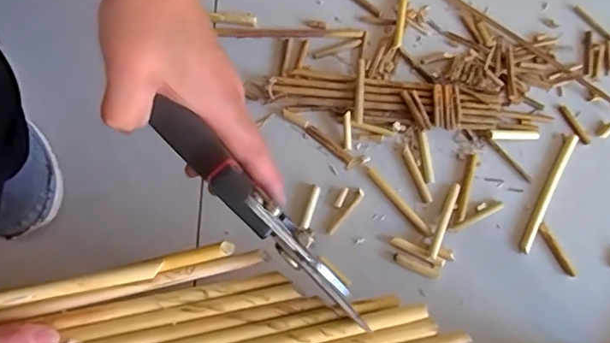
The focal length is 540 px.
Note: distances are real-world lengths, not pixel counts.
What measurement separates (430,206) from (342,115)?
0.13 m

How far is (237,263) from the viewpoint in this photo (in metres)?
0.32

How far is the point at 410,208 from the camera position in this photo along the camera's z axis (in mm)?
552

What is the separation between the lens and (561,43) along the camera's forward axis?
0.60 m

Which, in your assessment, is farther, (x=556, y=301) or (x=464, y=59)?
(x=464, y=59)

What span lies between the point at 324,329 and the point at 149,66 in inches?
6.50

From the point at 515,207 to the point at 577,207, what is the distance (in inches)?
2.64

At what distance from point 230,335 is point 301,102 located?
1.052 feet

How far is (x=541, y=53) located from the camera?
590mm

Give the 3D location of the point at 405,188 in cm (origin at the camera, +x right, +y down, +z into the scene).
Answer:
(10.7, 1.8, 56.2)

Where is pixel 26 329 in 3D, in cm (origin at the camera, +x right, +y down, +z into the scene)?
(-14.3, 8.1, 29.0)

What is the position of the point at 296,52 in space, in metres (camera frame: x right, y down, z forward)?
(-0.009, -0.133, 0.592)

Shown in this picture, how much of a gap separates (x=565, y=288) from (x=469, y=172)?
0.15 m

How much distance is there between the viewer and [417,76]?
23.05 inches

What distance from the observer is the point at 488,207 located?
54.7 cm

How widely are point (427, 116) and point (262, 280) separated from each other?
0.32m

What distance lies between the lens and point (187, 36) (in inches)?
11.16

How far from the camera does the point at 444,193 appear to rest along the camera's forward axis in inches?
22.01

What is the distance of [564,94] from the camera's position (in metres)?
0.58
